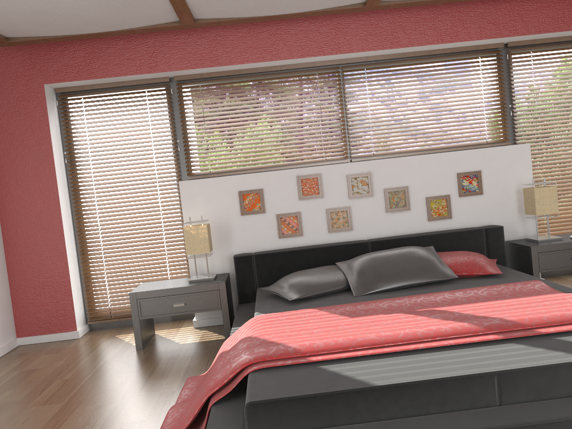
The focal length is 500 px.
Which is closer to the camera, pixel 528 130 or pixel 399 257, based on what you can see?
pixel 399 257

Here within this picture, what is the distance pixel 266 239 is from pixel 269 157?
0.74 m

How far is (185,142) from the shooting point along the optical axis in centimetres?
425

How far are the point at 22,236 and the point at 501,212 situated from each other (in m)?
3.95

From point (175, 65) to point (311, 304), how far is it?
228 cm

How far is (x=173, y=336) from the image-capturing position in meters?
3.86

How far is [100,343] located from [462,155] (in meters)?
3.28

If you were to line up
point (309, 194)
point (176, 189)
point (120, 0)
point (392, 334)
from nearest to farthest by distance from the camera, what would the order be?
point (392, 334) → point (120, 0) → point (309, 194) → point (176, 189)

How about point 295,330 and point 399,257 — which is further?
point 399,257

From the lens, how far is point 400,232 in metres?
4.08

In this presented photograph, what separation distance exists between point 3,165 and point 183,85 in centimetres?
160

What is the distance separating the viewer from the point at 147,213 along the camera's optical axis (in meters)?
4.26

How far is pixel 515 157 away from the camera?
4.09 metres

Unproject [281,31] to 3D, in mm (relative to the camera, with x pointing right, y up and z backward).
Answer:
(-34, 1501, -4064)

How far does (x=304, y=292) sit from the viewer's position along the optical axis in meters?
3.22

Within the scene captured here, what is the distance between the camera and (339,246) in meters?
3.88

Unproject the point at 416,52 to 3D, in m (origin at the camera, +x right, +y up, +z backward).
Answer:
(1.12, 1.39, -4.27)

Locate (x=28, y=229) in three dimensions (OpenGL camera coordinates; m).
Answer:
(-2.12, -0.12, -4.07)

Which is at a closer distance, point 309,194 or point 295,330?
point 295,330

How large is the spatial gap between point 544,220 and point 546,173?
0.43 metres

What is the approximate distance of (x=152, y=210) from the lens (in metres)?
4.28

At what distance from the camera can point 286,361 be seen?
2.09m

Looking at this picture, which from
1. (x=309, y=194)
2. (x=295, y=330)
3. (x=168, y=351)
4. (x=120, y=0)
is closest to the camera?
(x=295, y=330)
